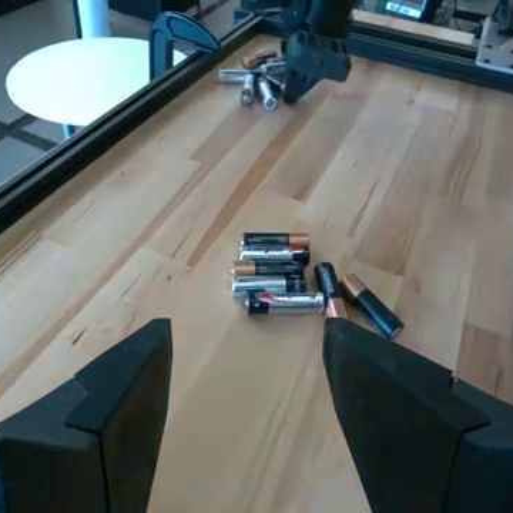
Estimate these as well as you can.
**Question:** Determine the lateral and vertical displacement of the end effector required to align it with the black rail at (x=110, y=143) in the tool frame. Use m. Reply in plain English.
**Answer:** Before approaching the black rail at (x=110, y=143), the arm must first move 0.106 meters to the left and 0.012 meters up.

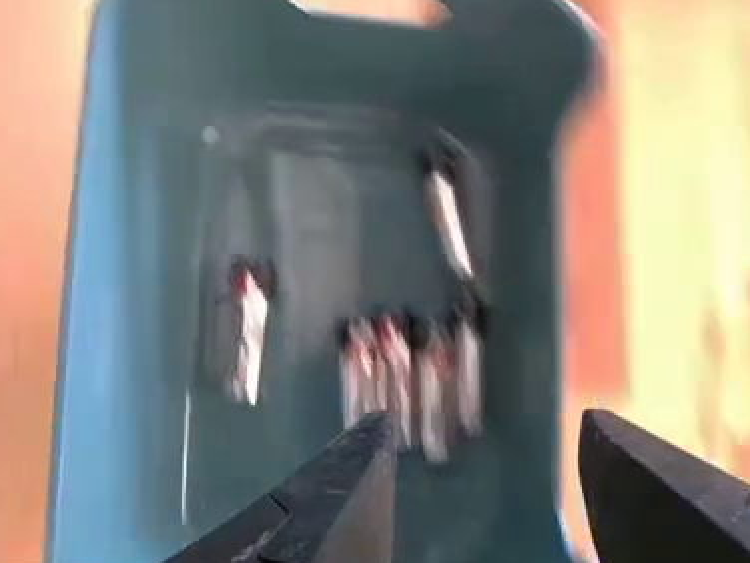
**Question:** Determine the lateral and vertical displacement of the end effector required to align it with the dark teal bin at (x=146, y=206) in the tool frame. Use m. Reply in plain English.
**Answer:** Before approaching the dark teal bin at (x=146, y=206), the arm must first move 0.115 meters to the left and 0.014 meters up.

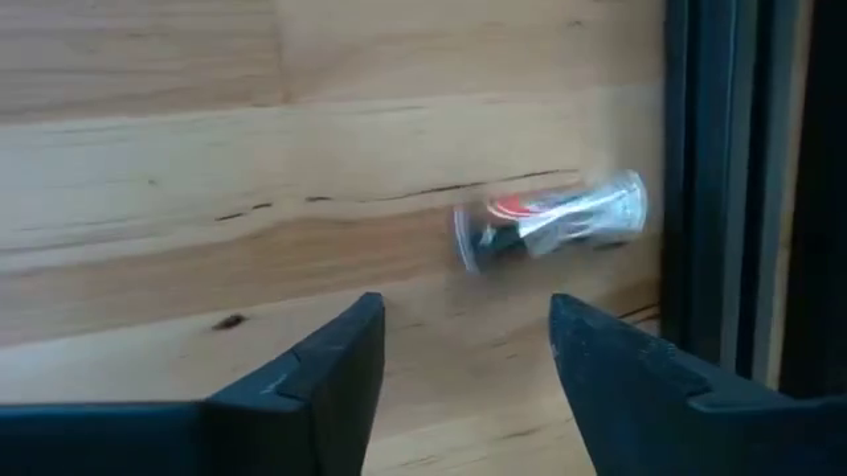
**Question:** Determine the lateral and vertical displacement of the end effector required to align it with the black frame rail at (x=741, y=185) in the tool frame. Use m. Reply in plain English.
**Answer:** Before approaching the black frame rail at (x=741, y=185), the arm must first move 0.075 meters to the right and 0.028 meters up.

